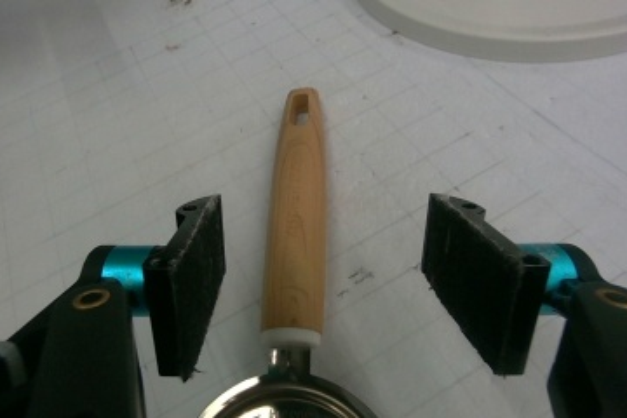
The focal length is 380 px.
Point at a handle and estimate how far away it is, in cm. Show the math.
Pixel: (296, 229)
Edges: (270, 217), (324, 219)
Span in the image = sqrt((324 - 270)^2 + (219 - 217)^2) = 54 px
Physical span: about 2.1 cm
Distance from the camera = focal length * physical span / span in the image = 380 * 2.1 / 54 = 14.8 cm
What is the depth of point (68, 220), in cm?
18.4
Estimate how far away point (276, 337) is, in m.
0.123
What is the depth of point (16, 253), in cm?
17.9
